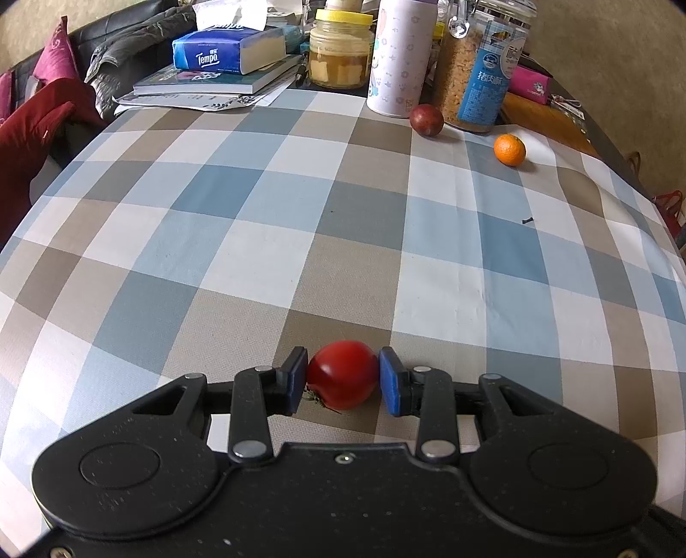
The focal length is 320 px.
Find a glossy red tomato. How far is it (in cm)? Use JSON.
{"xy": [344, 368], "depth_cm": 13.7}
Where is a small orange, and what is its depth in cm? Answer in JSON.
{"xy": [510, 152], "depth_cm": 29.3}
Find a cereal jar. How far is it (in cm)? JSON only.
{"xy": [482, 45], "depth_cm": 24.6}
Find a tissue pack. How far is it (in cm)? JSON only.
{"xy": [215, 49], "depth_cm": 33.4}
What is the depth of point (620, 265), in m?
0.245
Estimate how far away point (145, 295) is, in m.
0.187
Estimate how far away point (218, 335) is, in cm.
17.8
